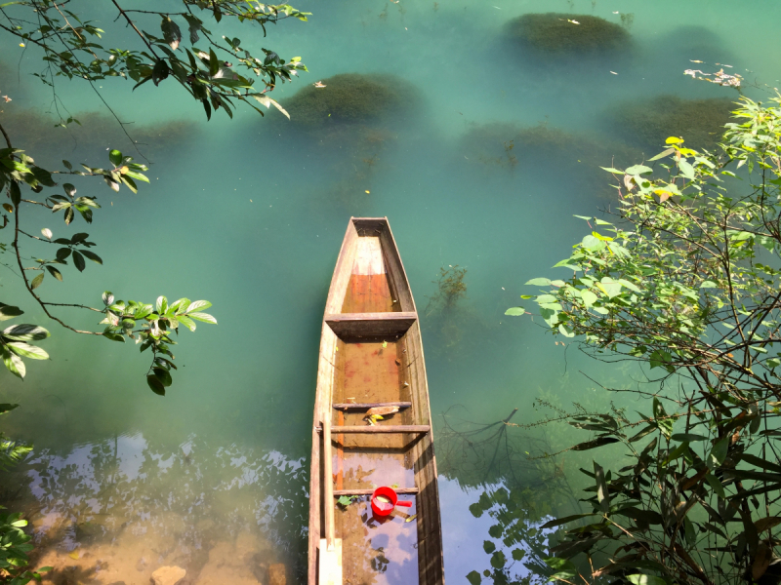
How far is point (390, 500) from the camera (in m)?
3.84
